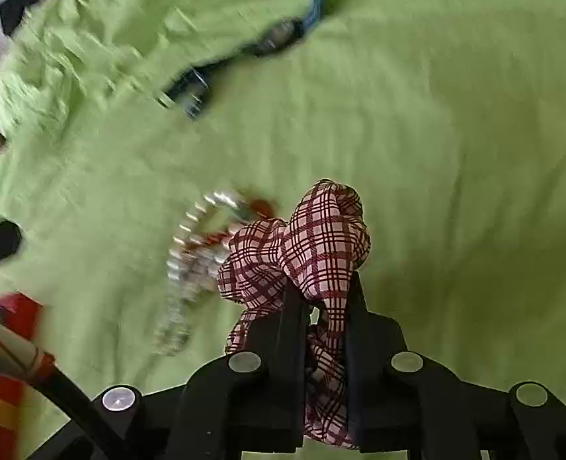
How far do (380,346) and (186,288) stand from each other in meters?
0.171

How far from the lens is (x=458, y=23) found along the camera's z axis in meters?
0.197

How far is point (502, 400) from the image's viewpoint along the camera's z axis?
2.86 inches

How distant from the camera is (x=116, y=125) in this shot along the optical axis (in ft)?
1.424

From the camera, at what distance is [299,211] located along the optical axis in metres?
0.123

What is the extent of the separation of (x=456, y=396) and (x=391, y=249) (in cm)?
10.0

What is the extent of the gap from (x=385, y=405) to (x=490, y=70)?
17.0 cm

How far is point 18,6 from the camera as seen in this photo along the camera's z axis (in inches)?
23.71

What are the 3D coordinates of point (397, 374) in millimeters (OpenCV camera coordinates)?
(23, 31, 80)

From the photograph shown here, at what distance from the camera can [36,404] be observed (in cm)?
28.5

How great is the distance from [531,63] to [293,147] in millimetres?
144

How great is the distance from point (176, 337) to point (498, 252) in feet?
0.581

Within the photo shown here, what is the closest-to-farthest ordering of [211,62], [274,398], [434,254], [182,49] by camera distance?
[274,398] < [434,254] < [211,62] < [182,49]

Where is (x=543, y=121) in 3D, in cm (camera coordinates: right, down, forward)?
(11.1, -4.4, 14.3)

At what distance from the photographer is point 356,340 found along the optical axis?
0.308 ft

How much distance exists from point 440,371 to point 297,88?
23.0 centimetres

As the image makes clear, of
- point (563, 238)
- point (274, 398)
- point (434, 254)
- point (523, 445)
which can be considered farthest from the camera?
point (434, 254)

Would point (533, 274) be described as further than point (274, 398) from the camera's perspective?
Yes

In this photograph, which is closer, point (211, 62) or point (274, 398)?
point (274, 398)

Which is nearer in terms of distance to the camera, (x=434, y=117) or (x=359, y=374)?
(x=359, y=374)

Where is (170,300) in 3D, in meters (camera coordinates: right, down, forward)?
(-0.070, 0.045, 0.245)

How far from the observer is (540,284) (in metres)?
0.121

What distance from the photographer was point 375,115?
0.209 meters
